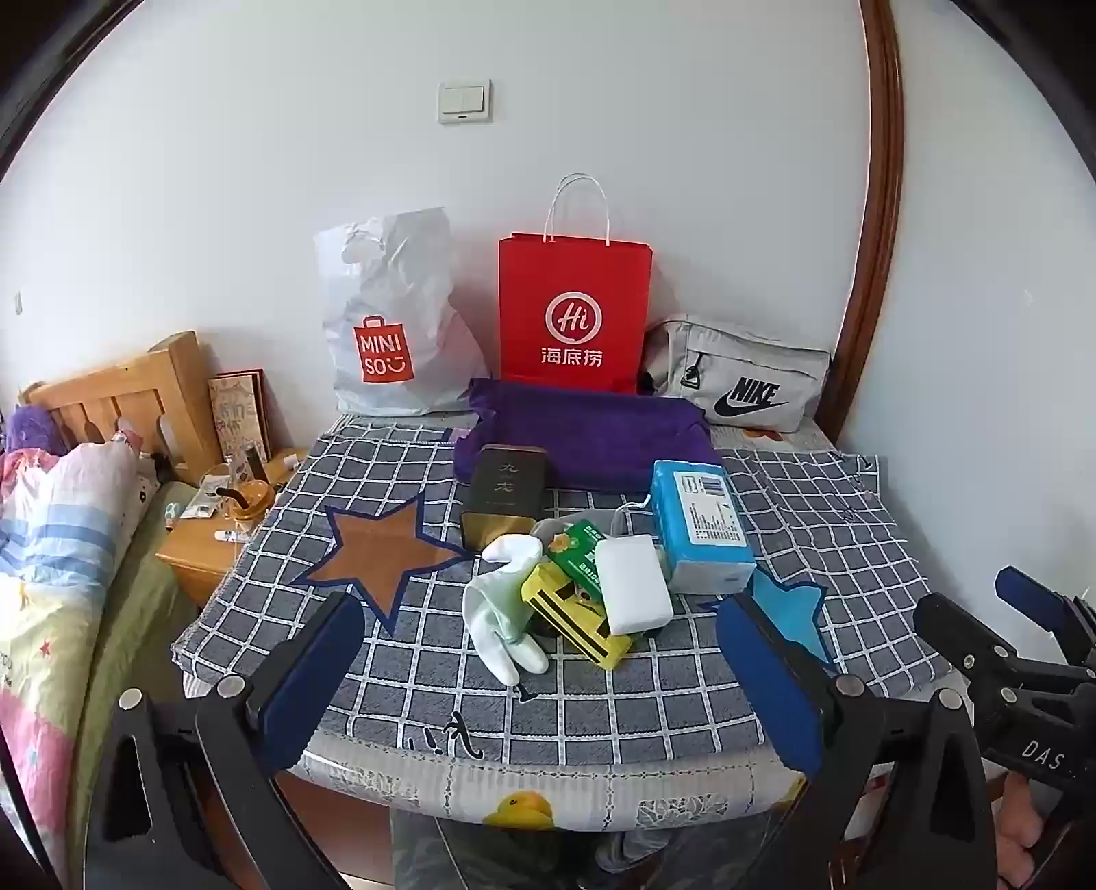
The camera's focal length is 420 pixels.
[request] Would pushing the orange star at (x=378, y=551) toward the white sponge block at (x=629, y=573) send it rightward in this image?
[reply] yes
[request] If this photo were mirrored horizontally, which would appear on the right, the white sponge block at (x=629, y=573) or the orange star?
[reply] the orange star
